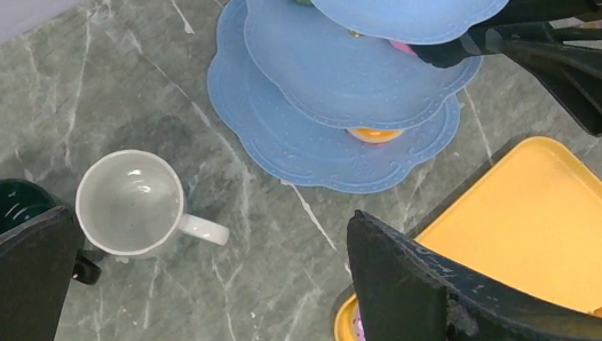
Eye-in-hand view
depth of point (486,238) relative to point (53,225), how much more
0.395 m
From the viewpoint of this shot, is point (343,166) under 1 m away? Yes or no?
yes
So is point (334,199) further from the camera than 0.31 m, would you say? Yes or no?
yes
